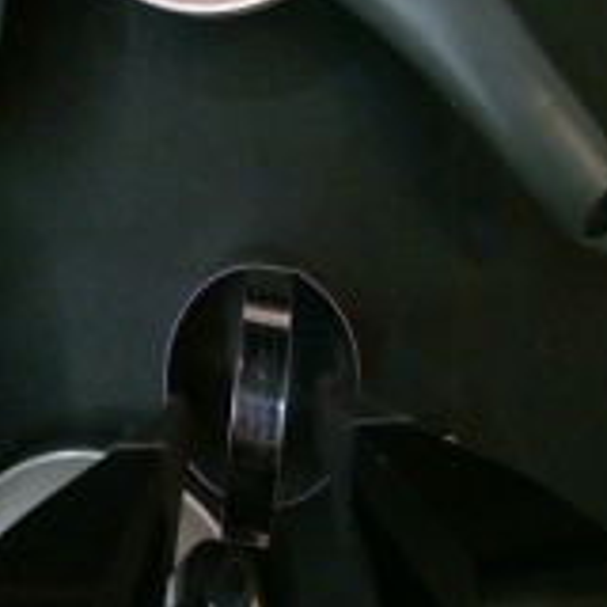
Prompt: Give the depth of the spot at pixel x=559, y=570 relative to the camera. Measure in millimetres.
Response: About 75 millimetres from the camera.

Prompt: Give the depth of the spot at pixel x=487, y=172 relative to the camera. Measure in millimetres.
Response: About 197 millimetres from the camera.

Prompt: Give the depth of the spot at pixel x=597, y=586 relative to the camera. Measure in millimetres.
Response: About 75 millimetres from the camera.

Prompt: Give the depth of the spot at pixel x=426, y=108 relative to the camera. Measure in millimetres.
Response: About 192 millimetres from the camera.

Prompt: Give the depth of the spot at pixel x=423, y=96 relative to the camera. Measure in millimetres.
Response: About 192 millimetres from the camera.

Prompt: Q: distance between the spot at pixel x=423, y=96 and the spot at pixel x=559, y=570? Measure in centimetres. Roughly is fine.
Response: approx 14 centimetres

